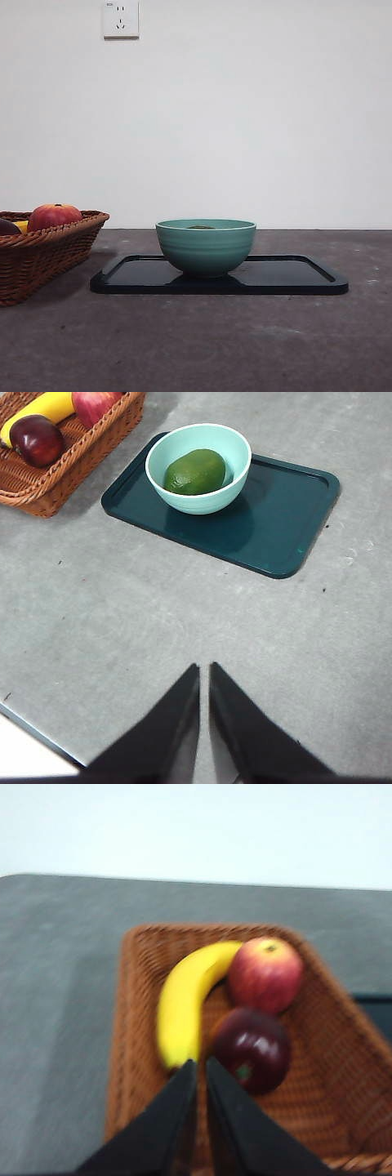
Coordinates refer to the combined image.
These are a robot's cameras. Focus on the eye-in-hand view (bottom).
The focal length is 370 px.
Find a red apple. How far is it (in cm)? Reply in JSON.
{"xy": [263, 974], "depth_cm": 32.9}
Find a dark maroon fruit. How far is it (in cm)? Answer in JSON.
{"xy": [252, 1047], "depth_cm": 25.9}
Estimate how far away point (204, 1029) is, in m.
0.346
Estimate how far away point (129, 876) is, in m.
0.698
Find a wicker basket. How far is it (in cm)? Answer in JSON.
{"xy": [342, 1070], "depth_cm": 28.7}
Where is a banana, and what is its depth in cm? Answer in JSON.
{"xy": [183, 999], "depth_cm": 31.6}
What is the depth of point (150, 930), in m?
0.396
